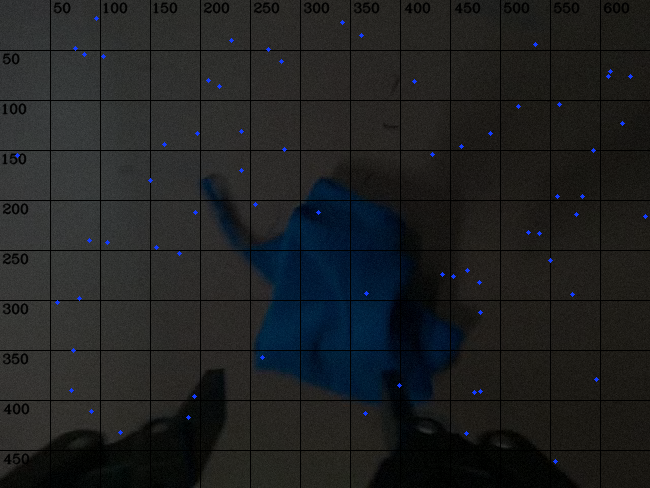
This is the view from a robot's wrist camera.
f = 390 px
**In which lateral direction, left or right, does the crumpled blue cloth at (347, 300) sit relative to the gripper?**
Right

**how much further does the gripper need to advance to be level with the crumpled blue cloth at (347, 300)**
About 1.9 inches

